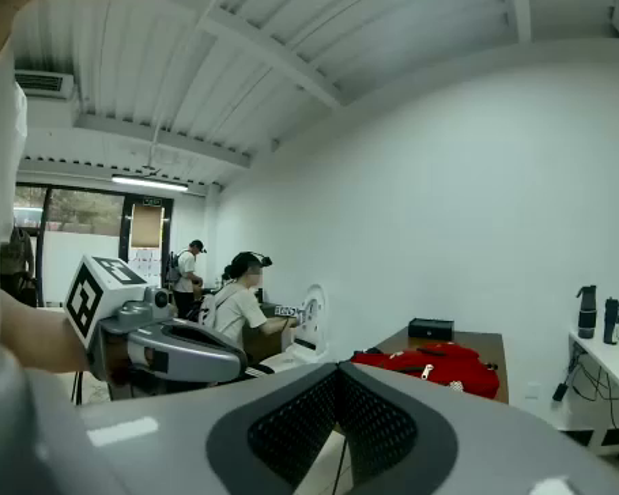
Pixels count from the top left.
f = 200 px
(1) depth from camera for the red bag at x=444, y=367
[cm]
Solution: 41.4cm
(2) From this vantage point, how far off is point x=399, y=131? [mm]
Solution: 1358mm
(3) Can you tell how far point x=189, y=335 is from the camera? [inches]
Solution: 7.8in
